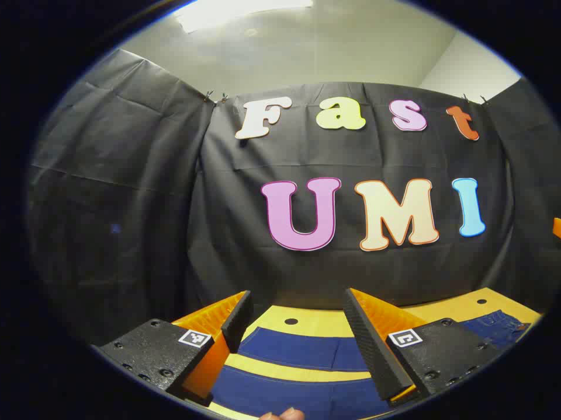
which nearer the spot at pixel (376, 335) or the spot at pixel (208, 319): spot at pixel (376, 335)
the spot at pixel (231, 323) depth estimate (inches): 3.5
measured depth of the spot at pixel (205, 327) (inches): 3.1
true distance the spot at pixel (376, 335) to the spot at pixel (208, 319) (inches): 3.7
